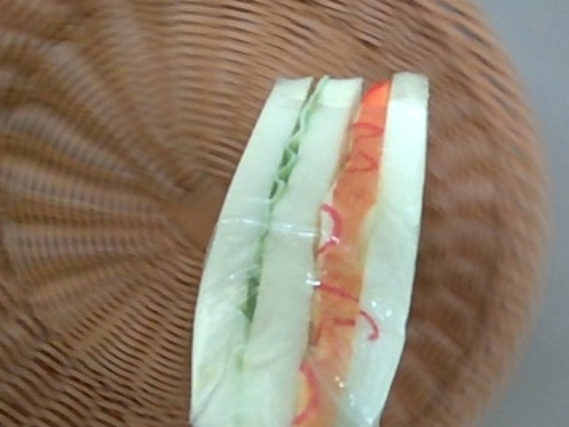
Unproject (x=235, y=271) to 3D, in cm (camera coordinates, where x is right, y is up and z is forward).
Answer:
(-1.1, -1.3, 14.0)

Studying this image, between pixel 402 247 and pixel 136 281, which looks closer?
pixel 402 247

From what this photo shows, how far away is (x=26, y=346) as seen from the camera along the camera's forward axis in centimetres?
31.8

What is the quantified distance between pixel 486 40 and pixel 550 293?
0.471ft

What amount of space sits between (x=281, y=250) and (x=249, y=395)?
0.03 metres

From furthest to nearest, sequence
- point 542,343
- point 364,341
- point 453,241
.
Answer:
1. point 542,343
2. point 453,241
3. point 364,341

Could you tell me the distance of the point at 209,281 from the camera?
0.457ft

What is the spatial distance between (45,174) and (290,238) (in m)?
0.20

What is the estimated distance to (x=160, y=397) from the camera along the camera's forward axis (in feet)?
1.06

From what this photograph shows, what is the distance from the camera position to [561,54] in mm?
284

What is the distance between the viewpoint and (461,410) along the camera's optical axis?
10.28 inches

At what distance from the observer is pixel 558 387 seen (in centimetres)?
31.6

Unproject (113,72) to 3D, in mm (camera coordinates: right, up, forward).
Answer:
(-79, 66, 298)

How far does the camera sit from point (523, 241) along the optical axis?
244 mm

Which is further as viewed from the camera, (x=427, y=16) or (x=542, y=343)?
(x=542, y=343)

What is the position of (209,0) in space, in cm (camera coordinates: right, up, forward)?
(-3.3, 9.6, 28.5)

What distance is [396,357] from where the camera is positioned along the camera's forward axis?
13.0cm

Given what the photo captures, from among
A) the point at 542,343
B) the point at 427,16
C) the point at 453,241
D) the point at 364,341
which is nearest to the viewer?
the point at 364,341

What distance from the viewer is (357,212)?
0.15 m

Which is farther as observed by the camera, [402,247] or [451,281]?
[451,281]

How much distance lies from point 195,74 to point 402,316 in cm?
19.2

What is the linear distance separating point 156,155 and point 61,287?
84mm
